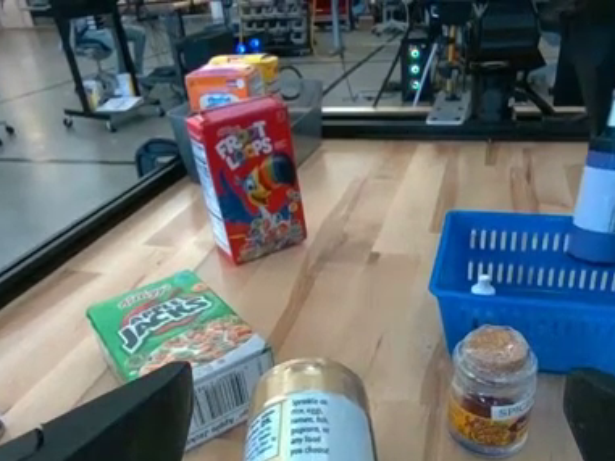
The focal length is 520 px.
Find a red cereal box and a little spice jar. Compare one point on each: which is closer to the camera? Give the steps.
Red cereal box: pixel (241, 139), depth ≈ 46.3 cm
Little spice jar: pixel (493, 357), depth ≈ 27.8 cm
Compare the depths: 27.8 < 46.3
Closer to the camera: little spice jar
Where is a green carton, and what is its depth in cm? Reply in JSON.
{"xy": [165, 323], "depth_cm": 35.9}
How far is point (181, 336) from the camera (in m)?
0.34
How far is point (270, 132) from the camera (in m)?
0.47
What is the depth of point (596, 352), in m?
0.34
